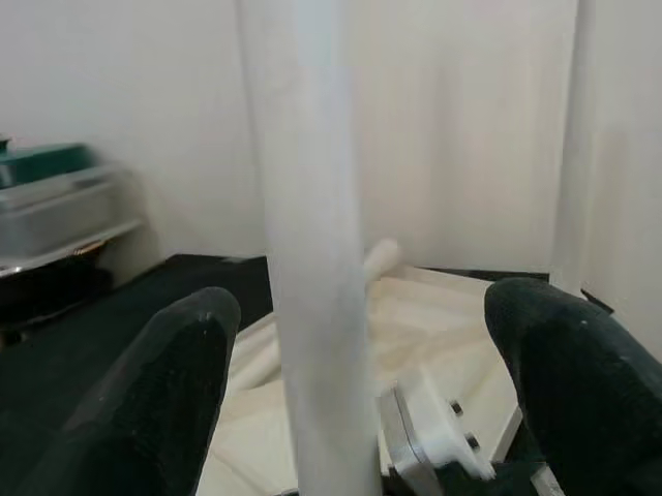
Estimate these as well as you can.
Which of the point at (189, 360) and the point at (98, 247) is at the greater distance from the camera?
the point at (98, 247)
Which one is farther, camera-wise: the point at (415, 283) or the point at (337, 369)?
the point at (415, 283)
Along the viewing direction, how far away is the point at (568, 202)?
55.4cm
